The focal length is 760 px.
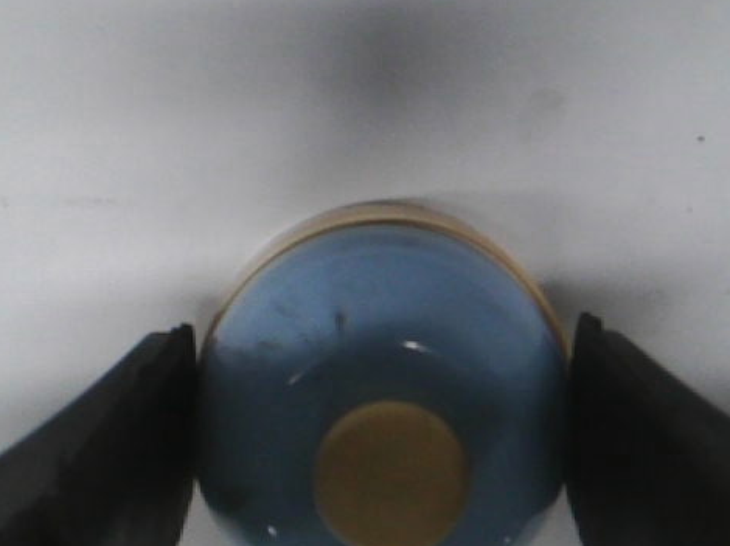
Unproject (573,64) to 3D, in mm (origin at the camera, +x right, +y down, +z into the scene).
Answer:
(37, -37, 133)

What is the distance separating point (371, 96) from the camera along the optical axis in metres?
0.133

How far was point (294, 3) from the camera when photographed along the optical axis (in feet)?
0.425

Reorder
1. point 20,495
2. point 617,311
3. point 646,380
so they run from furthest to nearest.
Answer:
point 617,311 → point 646,380 → point 20,495

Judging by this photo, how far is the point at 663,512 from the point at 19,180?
11.1cm

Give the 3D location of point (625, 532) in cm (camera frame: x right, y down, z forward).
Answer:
(3.3, 3.2, 9.9)

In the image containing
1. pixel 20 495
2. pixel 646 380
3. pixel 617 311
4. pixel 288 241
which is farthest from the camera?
pixel 617 311

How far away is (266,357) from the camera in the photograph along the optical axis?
0.103 m

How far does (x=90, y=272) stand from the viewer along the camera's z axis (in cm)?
13.5

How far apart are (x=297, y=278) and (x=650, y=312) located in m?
0.072

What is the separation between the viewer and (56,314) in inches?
5.35

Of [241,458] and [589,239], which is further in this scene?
[589,239]

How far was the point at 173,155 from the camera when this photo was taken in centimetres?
13.3

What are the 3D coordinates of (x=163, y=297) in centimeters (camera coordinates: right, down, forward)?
(-3.5, 0.4, 13.6)

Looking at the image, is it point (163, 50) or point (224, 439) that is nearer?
point (224, 439)

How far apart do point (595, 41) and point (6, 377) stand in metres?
0.119

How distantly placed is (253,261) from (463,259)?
0.141ft

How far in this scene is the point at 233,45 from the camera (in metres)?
0.130

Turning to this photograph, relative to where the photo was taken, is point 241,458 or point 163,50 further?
point 163,50

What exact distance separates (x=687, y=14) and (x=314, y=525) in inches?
4.17

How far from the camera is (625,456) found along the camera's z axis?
3.84 inches

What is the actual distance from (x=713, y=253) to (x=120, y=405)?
106 mm

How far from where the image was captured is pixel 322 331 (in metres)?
0.102
